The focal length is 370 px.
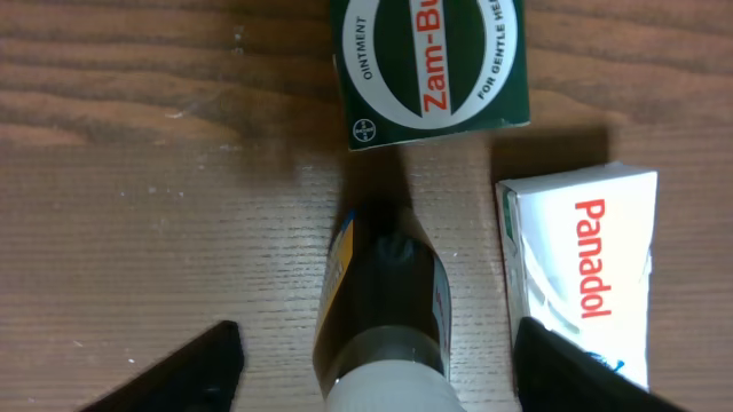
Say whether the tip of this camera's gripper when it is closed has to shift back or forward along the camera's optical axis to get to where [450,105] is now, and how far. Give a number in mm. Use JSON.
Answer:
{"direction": "forward", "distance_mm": 28}

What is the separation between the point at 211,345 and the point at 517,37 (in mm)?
122

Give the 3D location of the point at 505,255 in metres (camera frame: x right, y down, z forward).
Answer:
(0.058, 0.021, 0.160)

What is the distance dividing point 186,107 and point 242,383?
0.13 m

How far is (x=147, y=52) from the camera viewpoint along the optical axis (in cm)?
13.8

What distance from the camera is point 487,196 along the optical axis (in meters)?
0.16

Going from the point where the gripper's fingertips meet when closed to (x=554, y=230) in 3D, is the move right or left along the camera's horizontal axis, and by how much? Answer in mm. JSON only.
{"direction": "right", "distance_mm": 68}

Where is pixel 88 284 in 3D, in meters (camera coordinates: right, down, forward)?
(-0.123, 0.034, 0.161)

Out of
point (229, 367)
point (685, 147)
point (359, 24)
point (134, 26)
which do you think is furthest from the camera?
point (685, 147)

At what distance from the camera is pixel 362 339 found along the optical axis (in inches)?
3.12

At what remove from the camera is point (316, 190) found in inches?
6.09

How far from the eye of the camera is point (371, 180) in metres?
0.15

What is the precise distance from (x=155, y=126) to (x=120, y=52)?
29 mm

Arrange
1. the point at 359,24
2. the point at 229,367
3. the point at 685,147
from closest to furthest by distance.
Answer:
the point at 229,367, the point at 359,24, the point at 685,147

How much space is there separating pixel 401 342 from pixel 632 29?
15.2cm

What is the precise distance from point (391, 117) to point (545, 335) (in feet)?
0.26

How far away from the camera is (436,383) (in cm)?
6.7

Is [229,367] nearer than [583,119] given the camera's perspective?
Yes

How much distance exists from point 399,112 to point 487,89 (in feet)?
0.10

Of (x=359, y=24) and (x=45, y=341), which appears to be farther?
(x=45, y=341)

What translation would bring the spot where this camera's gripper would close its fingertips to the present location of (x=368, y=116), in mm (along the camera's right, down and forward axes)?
(0, -64, 27)

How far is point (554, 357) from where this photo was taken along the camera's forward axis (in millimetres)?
74

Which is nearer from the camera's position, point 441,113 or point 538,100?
point 441,113

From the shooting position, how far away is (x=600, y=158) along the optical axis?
0.16 metres

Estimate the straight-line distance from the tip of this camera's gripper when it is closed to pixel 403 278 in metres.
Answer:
0.02

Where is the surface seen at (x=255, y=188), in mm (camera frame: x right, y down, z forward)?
(-47, -8, 153)

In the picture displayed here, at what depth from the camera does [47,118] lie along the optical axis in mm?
142
